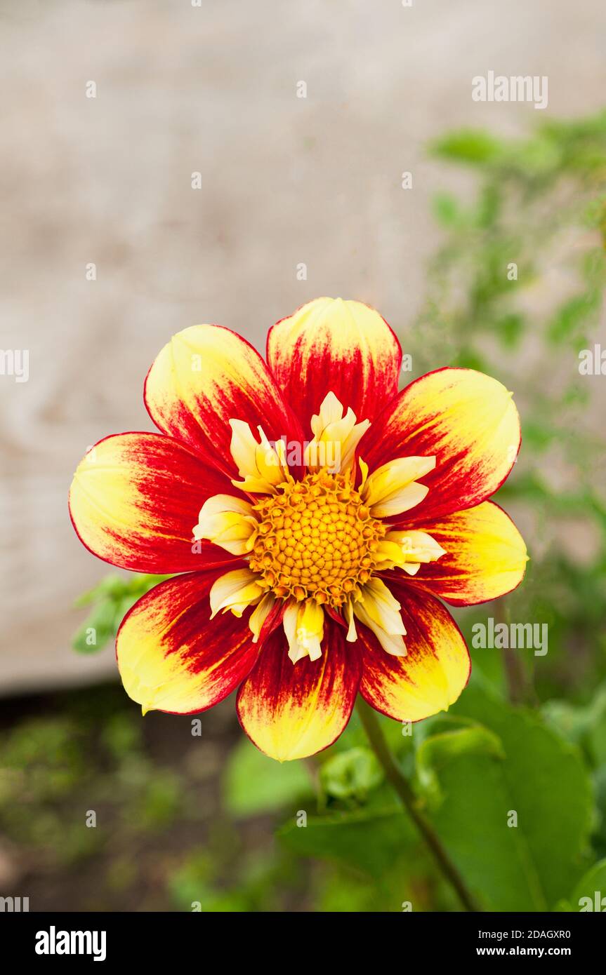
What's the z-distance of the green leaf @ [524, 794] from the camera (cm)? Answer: 37.3 cm
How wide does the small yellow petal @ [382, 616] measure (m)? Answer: 0.008 m
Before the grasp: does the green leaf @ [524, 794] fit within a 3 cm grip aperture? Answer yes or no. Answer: no
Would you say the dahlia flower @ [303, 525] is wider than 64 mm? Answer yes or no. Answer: yes
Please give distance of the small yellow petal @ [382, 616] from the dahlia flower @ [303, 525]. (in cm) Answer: 2.6 cm
